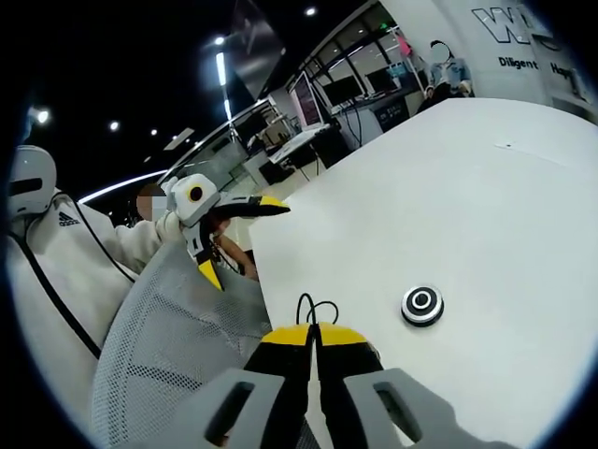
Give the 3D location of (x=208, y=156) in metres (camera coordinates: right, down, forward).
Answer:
(-2.825, -2.057, 4.854)

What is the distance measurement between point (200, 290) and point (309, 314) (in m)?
0.170

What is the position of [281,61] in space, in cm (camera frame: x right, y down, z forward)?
(-8.7, -55.0, 47.1)

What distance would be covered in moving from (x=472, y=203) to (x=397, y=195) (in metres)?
0.142

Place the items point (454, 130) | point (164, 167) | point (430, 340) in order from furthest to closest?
point (164, 167) > point (454, 130) > point (430, 340)

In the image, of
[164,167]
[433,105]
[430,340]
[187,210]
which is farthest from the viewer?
[164,167]

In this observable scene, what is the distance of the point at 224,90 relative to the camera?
3128mm

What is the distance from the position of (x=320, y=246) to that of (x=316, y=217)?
0.101m

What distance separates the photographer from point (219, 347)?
0.672 feet

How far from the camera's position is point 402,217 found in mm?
283

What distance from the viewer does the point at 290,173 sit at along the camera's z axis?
153.18 inches

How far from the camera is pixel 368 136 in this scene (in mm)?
1983

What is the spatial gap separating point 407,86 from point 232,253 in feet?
8.674

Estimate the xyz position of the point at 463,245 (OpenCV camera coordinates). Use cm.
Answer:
(18.9, 2.0, 18.5)

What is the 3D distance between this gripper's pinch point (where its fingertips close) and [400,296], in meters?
0.118

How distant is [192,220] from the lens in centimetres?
27.5

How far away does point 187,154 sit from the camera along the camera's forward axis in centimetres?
463.5

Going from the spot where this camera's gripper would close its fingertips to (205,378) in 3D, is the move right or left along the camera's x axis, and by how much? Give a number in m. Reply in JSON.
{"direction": "left", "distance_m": 0.118}

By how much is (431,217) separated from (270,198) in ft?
0.805

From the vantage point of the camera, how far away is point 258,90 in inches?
29.93

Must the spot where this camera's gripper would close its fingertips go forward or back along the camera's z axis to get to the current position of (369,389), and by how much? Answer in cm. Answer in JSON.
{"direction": "back", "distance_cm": 8.2}

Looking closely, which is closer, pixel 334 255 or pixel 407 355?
pixel 407 355

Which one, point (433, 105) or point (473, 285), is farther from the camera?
point (433, 105)

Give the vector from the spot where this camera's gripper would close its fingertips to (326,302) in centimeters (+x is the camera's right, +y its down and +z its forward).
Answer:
(2.0, 3.3, 11.5)

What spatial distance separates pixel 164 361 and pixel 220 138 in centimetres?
581.7

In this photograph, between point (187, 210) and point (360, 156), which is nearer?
point (187, 210)

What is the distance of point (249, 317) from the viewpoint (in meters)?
0.284
